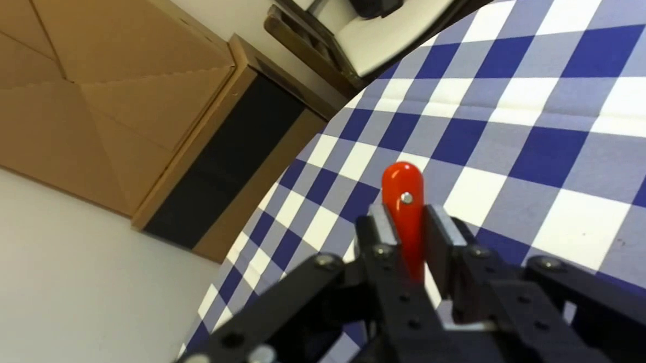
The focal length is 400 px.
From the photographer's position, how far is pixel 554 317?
0.297 ft

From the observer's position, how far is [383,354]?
8.7 centimetres

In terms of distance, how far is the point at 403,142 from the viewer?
1.350 ft

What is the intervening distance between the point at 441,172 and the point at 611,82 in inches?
5.34

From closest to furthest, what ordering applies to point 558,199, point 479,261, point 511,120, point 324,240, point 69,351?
point 479,261, point 558,199, point 511,120, point 324,240, point 69,351

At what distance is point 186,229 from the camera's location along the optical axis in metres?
1.219

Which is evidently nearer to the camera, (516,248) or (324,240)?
(516,248)

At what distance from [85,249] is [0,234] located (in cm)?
16.9

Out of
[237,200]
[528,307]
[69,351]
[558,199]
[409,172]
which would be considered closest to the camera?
[528,307]

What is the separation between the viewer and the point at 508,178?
0.299 metres

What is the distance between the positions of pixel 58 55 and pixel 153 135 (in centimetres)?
25.9

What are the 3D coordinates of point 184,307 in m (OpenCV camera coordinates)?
(-0.361, 0.330, 1.051)

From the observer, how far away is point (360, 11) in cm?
103.3

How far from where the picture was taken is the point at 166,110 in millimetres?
1013

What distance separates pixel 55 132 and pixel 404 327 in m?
1.109

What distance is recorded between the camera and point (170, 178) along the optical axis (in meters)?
1.102

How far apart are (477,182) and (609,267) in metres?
0.113

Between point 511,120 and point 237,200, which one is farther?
point 237,200

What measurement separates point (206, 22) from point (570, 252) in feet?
3.497

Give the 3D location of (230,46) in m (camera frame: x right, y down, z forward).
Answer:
(-0.245, -0.360, 1.083)

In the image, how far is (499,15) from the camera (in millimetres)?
384

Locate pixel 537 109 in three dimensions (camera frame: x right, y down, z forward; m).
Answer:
(0.163, -0.055, 0.304)

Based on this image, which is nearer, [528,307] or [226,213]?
[528,307]
